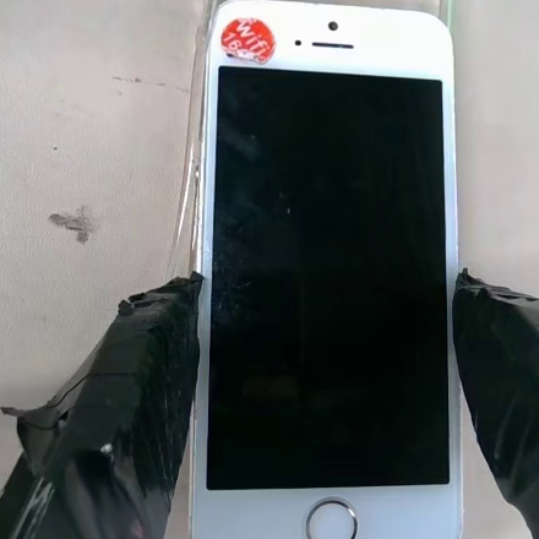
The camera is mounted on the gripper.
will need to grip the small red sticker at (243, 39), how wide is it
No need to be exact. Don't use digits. Eleven millimetres
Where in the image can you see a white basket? Not in the image
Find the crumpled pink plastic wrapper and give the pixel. No crumpled pink plastic wrapper in view
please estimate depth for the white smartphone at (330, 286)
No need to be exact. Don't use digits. Ninety-six millimetres
